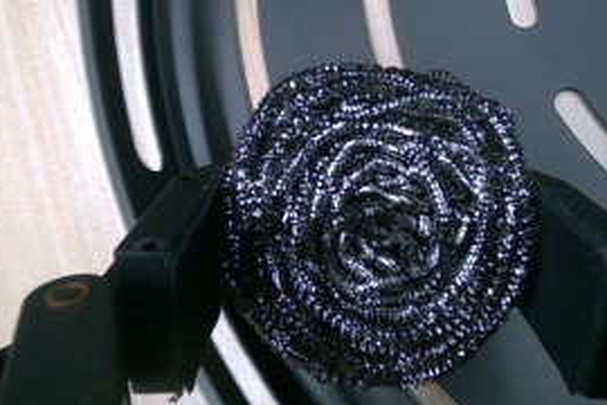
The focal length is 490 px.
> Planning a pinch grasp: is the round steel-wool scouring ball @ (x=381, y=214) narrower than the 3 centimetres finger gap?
No
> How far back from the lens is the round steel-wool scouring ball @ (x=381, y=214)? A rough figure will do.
7 centimetres
